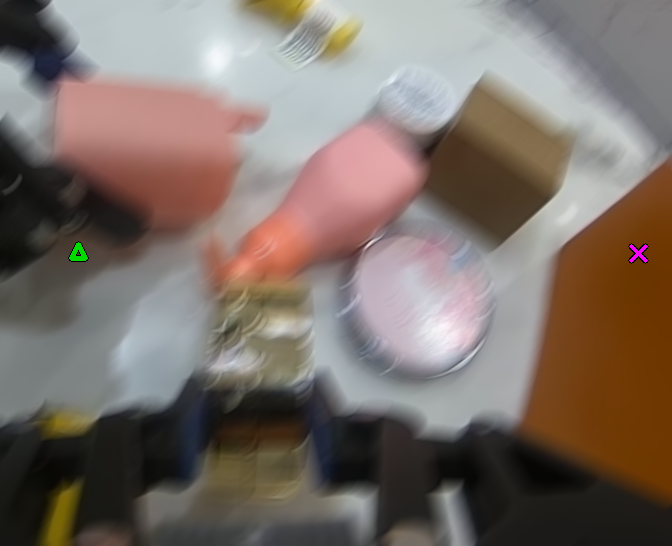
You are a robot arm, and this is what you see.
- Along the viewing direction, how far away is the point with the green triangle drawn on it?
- 21.4 centimetres
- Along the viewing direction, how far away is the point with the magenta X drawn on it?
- 20.5 centimetres
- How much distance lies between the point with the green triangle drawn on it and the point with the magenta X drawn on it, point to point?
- 24.7 centimetres
